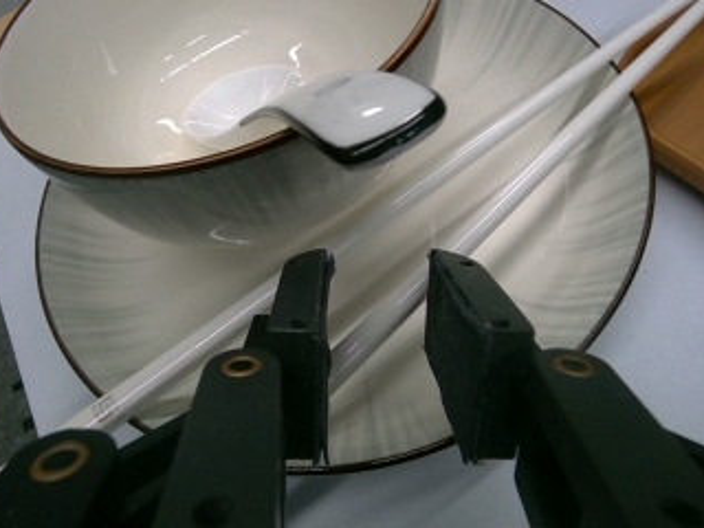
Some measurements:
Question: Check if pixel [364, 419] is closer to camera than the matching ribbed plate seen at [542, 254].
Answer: yes

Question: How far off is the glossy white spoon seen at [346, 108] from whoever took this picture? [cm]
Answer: 6.9 centimetres

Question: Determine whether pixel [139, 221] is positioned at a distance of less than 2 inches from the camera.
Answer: no

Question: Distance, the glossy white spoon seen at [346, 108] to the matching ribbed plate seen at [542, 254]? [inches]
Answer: 3.6 inches

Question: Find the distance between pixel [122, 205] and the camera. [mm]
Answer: 100 millimetres

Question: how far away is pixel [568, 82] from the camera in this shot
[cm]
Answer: 14.9 centimetres

